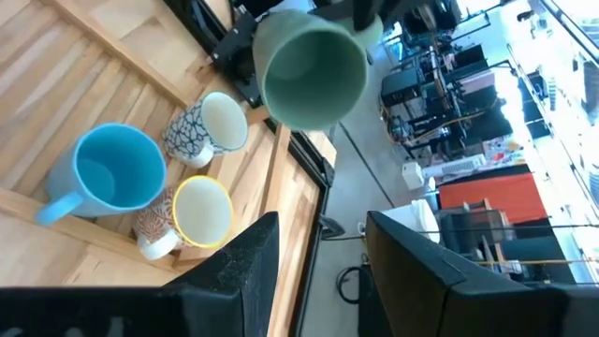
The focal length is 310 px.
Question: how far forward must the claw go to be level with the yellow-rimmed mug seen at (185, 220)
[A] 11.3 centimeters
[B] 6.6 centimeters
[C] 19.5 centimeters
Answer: C

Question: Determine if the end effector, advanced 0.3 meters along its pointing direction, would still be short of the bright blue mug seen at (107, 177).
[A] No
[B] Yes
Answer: A

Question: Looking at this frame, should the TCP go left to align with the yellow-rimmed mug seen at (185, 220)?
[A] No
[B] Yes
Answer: B

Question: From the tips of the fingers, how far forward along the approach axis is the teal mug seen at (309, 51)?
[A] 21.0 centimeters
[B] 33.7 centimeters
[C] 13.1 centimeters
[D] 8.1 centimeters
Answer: A

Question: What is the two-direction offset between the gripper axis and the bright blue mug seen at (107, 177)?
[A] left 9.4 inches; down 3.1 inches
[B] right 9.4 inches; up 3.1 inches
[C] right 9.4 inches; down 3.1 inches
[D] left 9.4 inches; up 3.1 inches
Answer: A

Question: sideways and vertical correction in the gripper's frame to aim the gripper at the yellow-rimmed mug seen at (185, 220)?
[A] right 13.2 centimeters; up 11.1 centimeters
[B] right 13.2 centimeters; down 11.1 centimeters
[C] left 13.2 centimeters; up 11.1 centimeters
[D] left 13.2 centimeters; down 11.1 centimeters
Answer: D

